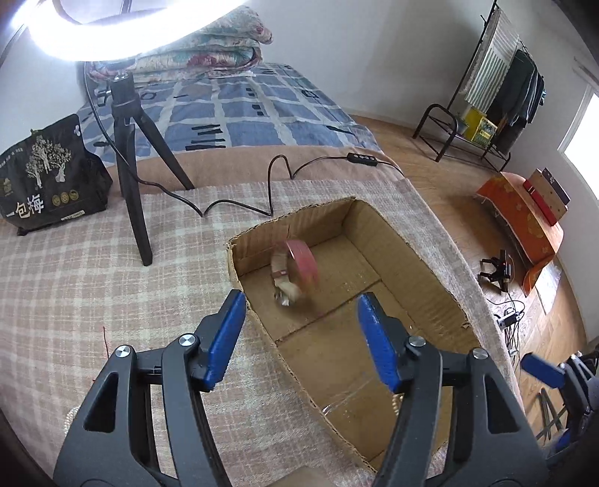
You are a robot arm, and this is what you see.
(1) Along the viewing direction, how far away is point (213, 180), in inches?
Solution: The camera is 12.6 inches from point (213, 180).
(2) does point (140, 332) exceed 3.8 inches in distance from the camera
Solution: yep
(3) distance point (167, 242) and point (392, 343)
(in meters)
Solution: 0.255 meters
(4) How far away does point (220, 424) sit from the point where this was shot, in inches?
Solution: Estimated at 5.6 inches.
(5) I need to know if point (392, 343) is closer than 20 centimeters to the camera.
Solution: yep
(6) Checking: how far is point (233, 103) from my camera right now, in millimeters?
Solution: Approximately 558 millimeters.
